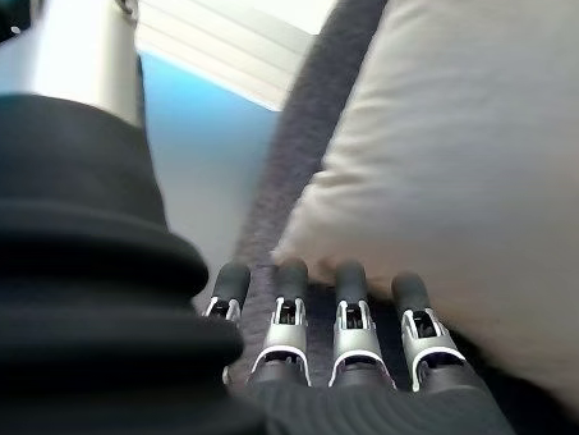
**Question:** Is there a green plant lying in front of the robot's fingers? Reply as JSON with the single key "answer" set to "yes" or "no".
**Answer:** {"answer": "no"}

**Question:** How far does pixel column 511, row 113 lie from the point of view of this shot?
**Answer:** Pixel column 511, row 113 lies at roughly 303 mm from the camera.

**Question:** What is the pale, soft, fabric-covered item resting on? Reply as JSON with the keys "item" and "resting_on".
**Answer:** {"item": "pale cushion", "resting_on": "dark grey upholstered seat"}

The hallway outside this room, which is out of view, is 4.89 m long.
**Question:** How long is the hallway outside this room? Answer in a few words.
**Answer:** 4.89 m long

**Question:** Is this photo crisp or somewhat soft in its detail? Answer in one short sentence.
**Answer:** The photo is somewhat soft and blurry.

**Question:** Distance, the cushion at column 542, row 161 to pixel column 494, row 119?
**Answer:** The real-world distance between the cushion at column 542, row 161 and pixel column 494, row 119 is approximately 51 mm.

